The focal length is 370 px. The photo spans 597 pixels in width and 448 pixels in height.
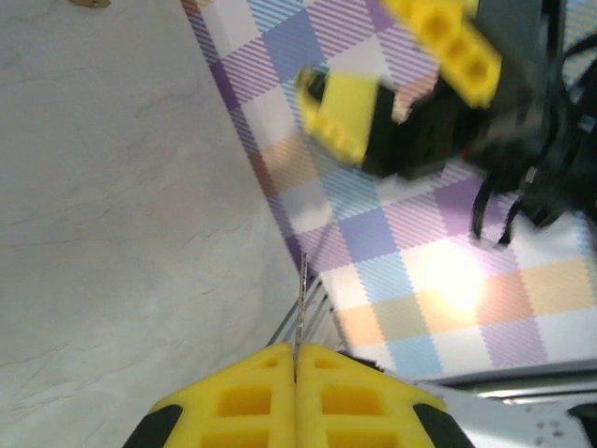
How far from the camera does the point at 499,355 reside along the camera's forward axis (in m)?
0.665

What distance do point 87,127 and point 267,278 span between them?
31.6 centimetres

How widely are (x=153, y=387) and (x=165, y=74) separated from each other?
38.1 cm

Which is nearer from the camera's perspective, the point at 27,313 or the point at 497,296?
the point at 27,313

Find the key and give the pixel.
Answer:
[300, 299]

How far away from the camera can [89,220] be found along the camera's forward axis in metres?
0.325

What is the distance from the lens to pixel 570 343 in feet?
2.040

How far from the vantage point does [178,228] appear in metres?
0.423

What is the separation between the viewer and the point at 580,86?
0.217 meters

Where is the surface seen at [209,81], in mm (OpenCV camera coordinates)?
(-140, -226, 580)

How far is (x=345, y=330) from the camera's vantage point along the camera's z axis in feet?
2.464

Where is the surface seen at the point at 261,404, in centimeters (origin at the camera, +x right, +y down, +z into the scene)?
(-0.7, 3.5, 7.2)

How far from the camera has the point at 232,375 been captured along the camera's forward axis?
0.242ft

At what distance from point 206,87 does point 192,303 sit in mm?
336

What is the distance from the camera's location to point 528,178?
0.210 metres

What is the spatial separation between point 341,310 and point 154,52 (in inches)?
21.67

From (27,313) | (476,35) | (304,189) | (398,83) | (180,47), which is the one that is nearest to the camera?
(476,35)

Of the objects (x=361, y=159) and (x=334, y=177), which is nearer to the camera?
(x=361, y=159)
